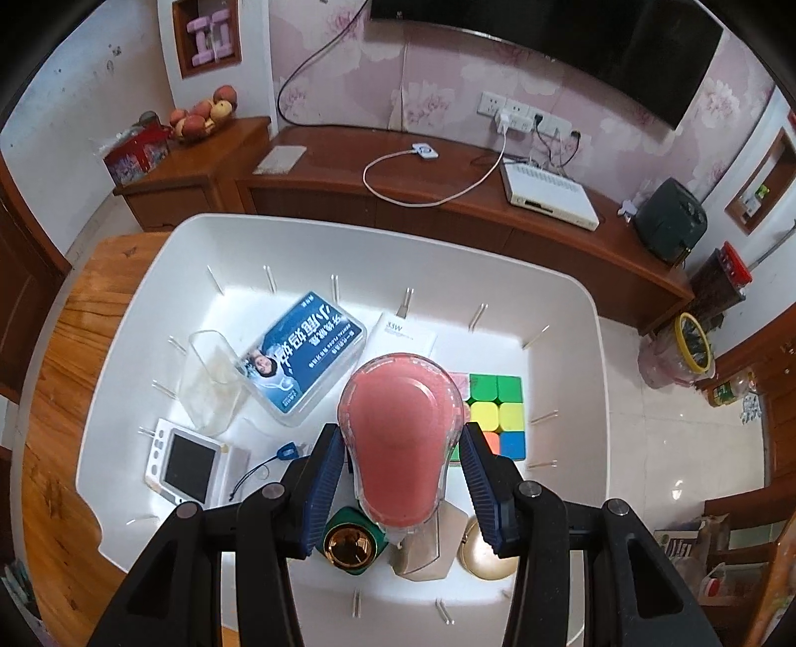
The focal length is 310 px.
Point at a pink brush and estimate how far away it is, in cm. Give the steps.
Position in the image: (398, 438)
Endpoints: (351, 459), (461, 430)
Apparent size = √((461 − 351)² + (459 − 430)²) = 114 px
Physical size ≈ 4.2 cm
Depth = focal length × physical size / apparent size = 310 × 4.2 / 114 = 11.4 cm
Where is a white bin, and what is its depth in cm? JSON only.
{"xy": [587, 319], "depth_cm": 17.9}
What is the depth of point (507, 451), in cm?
16.3
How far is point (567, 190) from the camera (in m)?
0.80
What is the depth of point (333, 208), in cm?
83.2
